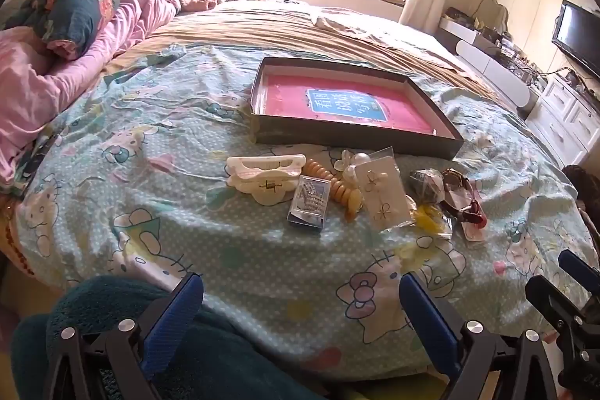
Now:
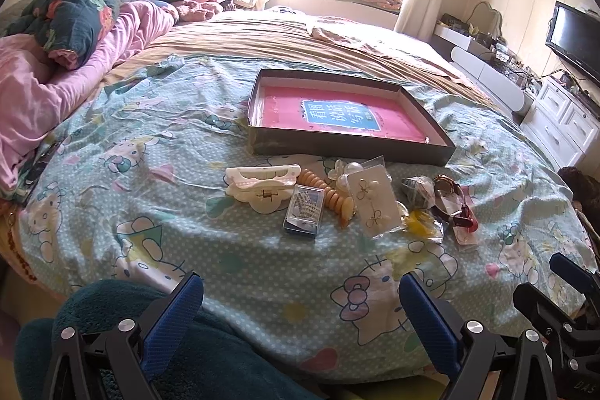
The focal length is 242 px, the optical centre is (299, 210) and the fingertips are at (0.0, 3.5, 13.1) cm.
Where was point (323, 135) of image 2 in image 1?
[328, 124]
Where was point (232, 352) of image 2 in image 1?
[231, 354]
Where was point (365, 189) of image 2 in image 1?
[373, 180]
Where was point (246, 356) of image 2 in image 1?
[247, 357]
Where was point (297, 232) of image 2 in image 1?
[301, 226]
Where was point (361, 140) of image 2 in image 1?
[367, 130]
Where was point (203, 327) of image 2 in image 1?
[201, 326]
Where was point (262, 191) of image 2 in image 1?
[265, 182]
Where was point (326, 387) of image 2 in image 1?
[329, 385]
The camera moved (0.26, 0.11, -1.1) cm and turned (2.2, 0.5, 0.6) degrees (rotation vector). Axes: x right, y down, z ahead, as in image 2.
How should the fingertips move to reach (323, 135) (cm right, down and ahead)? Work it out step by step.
In image 1: (328, 124)
Lens distortion: small
Corrected for the turn = (328, 124) rotated by (-2.2, -0.5, -0.6) degrees = (325, 134)
Parallax in x = 325 - 323 = 2 px, too small to triangulate
Depth ≈ 27.4 cm
Right of the camera ≈ 2.8 cm
Down from the camera ≈ -8.9 cm
Offset = (right, down, depth) - fingertips = (2.8, -8.9, 27.4) - (0.0, 3.5, 13.1) = (2.8, -12.4, 14.3) cm
Between the fingers? no
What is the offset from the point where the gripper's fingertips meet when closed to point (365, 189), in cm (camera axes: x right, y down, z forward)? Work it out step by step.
In image 1: (373, 180)
Lens distortion: small
Corrected for the turn = (373, 180) rotated by (-2.2, -0.5, -0.6) degrees = (370, 189)
Parallax in x = 370 - 365 = 5 px, too small to triangulate
Depth ≈ 22.5 cm
Right of the camera ≈ 6.3 cm
Down from the camera ≈ -2.0 cm
Offset = (right, down, depth) - fingertips = (6.3, -2.0, 22.5) - (0.0, 3.5, 13.1) = (6.3, -5.5, 9.4) cm
Between the fingers? no
